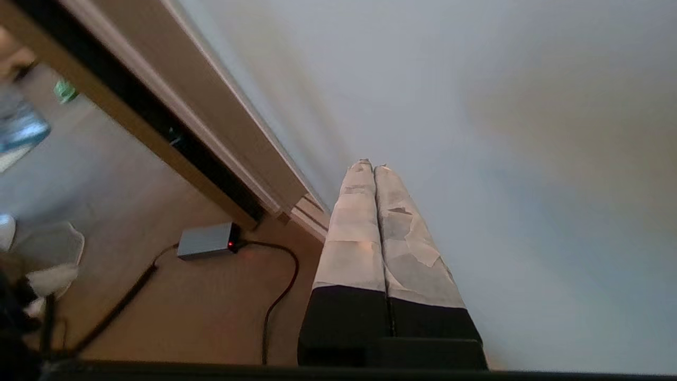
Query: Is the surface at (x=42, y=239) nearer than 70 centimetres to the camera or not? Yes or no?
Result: No.
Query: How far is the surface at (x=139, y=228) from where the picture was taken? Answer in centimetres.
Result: 140.8 centimetres.
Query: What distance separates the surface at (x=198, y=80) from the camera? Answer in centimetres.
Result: 76.5 centimetres.
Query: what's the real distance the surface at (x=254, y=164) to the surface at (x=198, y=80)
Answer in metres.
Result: 0.272 metres.
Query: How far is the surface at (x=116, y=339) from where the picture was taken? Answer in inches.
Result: 45.5 inches.
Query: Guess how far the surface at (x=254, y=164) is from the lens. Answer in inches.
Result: 37.8 inches.
